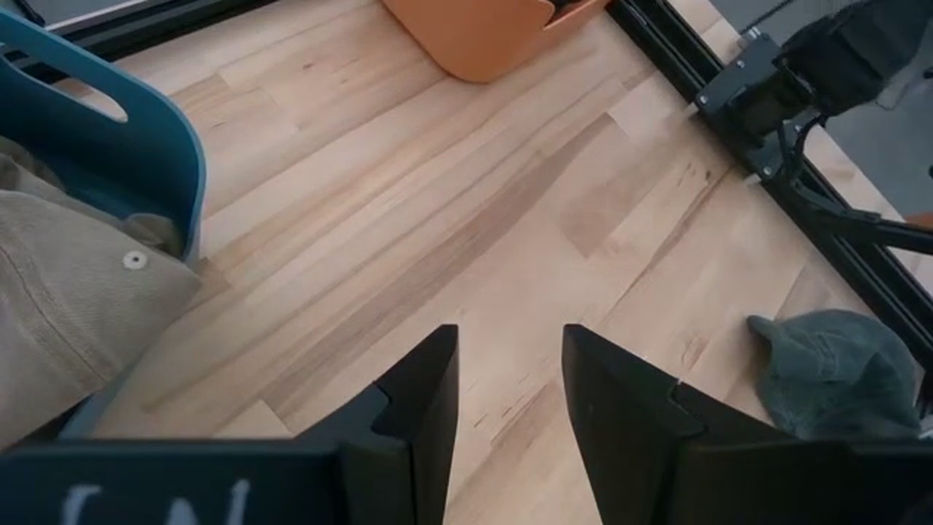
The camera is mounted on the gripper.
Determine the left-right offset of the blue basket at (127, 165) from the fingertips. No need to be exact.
left by 21 centimeters

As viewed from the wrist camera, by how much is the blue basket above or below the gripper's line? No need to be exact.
up by 2 centimeters

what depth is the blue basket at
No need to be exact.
28 centimeters

